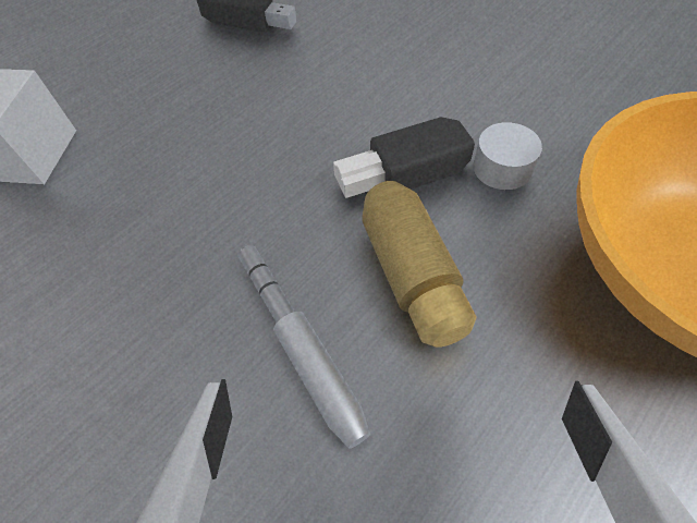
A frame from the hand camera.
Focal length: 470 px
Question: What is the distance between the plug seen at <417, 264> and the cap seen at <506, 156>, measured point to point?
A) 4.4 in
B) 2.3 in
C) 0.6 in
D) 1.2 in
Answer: B

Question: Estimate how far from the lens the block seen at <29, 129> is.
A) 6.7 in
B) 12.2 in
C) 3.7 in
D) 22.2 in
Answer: A

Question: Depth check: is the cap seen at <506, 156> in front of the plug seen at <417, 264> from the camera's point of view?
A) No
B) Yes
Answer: A

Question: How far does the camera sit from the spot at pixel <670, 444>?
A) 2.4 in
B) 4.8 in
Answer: B

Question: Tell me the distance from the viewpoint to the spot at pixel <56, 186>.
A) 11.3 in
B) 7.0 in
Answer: B

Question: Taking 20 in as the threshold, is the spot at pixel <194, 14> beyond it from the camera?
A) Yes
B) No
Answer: B

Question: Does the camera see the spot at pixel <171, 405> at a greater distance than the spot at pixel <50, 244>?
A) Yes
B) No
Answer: B

